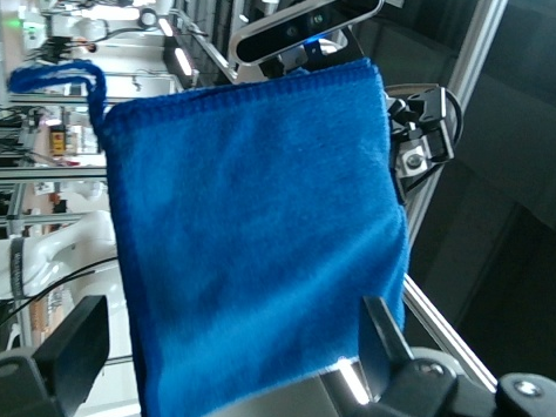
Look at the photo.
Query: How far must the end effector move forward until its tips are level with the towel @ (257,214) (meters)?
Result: roughly 0.042 meters
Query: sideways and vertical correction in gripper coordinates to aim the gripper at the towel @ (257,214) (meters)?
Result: right: 0.008 meters, then up: 0.032 meters
